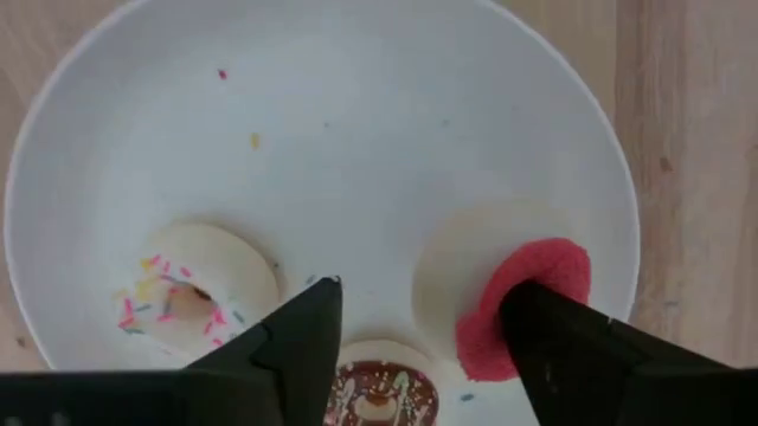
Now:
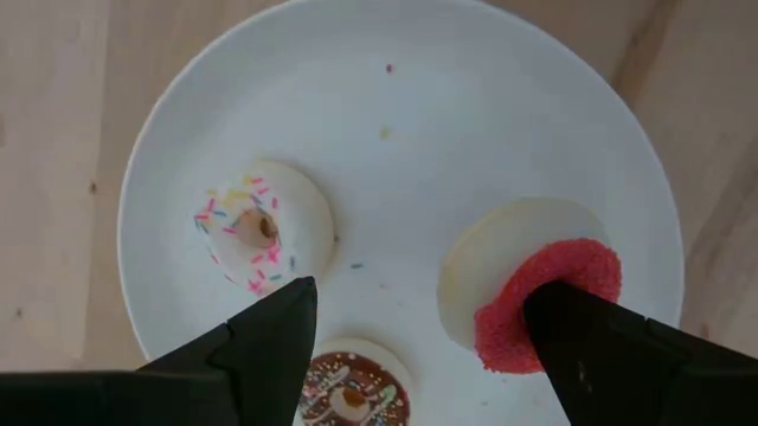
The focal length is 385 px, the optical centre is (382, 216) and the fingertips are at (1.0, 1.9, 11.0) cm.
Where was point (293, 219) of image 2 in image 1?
[217, 276]
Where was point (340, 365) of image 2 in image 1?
[344, 380]
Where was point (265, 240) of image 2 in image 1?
[207, 304]
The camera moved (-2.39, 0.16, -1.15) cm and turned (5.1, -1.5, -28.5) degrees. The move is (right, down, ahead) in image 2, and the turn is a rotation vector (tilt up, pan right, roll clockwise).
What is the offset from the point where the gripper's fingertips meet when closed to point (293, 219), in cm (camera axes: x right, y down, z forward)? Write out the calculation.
Match in image 1: (217, 276)
Lens distortion: small
Corrected for the turn = (217, 276) rotated by (-5.1, 1.5, 28.5) degrees = (210, 225)
Parallax in x = 210 - 293 = -83 px
Pixels from centre = 210 - 382 = -172 px
Depth = (focal length * move right - pixels from centre * move ahead) / parallax = (385 * (-2.39) - (-172) * (-1.15)) / (-83) = (-920.15 - 197.8) / (-83) = -1117.95 / (-83) = 13.5 cm
Right of the camera = (x - centre x) * depth / focal length = (293 - 382) * 13.5 / 385 = -3.1 cm
Down from the camera = (y - centre y) * depth / focal length = (219 - 216) * 13.5 / 385 = 0.1 cm
From the fingertips = (right, down, depth) - fingertips = (-3.1, 0.1, 13.5) - (1.0, 1.9, 11.0) = (-4.1, -1.8, 2.5) cm
Is that point where the fingertips would close? no
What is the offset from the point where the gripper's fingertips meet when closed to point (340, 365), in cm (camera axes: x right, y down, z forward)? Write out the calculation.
Match in image 1: (344, 380)
Lens distortion: small
Corrected for the turn = (344, 380) rotated by (-5.1, 1.5, 28.5) degrees = (268, 382)
Parallax in x = 268 - 340 = -72 px
Pixels from centre = 268 - 382 = -114 px
Depth = (focal length * move right - pixels from centre * move ahead) / parallax = (385 * (-2.39) - (-114) * (-1.15)) / (-72) = (-920.15 - 131.1) / (-72) = -1051.25 / (-72) = 14.6 cm
Right of the camera = (x - centre x) * depth / focal length = (340 - 382) * 14.6 / 385 = -1.6 cm
Down from the camera = (y - centre y) * depth / focal length = (365 - 216) * 14.6 / 385 = 5.7 cm
From the fingertips = (right, down, depth) - fingertips = (-1.6, 5.7, 14.6) - (1.0, 1.9, 11.0) = (-2.6, 3.8, 3.6) cm
Is that point where the fingertips would close? no
